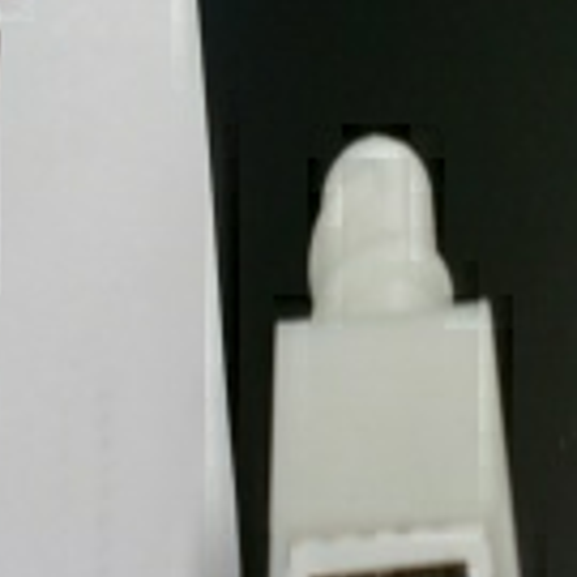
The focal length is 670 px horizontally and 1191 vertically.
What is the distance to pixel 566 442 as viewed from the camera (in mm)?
117

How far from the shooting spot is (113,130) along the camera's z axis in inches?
6.32

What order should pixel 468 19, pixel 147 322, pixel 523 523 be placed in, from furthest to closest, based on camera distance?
pixel 468 19 > pixel 147 322 > pixel 523 523

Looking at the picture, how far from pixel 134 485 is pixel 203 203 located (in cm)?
4.0

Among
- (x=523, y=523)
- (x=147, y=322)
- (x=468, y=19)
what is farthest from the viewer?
(x=468, y=19)

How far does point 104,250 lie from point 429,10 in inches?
3.23

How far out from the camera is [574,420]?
0.388 ft

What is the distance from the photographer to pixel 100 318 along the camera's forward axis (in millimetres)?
140

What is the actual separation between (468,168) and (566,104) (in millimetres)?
25

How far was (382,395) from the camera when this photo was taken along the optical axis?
0.081 m

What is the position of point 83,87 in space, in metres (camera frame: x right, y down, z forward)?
(-0.049, -0.027, 0.167)

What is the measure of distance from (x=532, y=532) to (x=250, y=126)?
8.0 centimetres

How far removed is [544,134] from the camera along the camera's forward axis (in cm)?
14.4

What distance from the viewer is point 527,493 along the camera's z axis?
0.114 metres

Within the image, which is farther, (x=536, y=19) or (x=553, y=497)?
(x=536, y=19)

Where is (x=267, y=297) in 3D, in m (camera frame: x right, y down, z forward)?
(-0.004, 0.001, 0.137)

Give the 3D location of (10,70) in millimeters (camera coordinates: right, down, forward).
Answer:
(-67, -30, 173)

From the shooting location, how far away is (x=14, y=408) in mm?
135

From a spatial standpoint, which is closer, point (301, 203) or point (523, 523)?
point (523, 523)

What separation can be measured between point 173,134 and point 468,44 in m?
0.070

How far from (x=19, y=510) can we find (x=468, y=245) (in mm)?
90

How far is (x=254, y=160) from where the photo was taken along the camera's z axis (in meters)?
0.152

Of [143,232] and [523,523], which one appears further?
[143,232]
